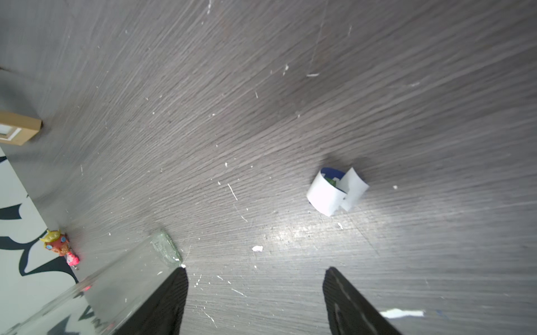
[INFO] fingertip distance (the label at column 337, row 191) (millimeters): 63
